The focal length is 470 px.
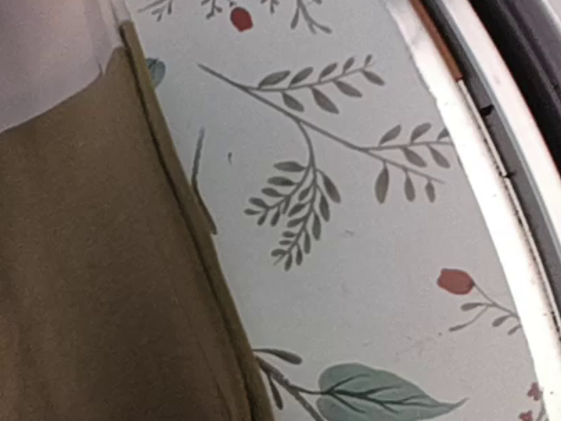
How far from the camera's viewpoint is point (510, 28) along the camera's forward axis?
129mm

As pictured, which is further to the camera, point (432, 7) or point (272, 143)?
point (432, 7)

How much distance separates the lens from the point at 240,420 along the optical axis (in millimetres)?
98

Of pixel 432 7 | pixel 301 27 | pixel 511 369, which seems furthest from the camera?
pixel 432 7

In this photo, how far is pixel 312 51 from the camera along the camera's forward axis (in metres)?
0.12

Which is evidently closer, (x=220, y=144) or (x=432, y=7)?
(x=220, y=144)

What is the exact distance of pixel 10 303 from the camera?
0.11m

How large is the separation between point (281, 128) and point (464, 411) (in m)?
0.08

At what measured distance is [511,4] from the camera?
125mm

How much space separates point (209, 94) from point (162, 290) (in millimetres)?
51

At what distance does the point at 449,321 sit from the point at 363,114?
0.175ft

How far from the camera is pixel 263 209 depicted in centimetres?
11.3

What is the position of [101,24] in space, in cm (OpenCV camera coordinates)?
(-5.2, -5.6, 12.6)

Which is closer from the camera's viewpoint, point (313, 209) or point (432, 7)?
point (313, 209)

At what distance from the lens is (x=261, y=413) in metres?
0.10

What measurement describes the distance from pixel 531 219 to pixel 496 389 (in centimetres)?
5.2

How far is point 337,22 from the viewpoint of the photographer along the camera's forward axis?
118mm

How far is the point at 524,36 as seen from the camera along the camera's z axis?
127 mm

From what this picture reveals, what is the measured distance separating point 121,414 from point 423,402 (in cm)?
7.1

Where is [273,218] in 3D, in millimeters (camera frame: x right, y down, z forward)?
(-2, 2, 112)

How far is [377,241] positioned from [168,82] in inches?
2.71

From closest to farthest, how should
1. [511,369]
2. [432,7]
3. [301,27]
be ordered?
[511,369] → [301,27] → [432,7]

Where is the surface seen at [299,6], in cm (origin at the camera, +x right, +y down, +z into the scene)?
(0.6, -5.5, 12.0)
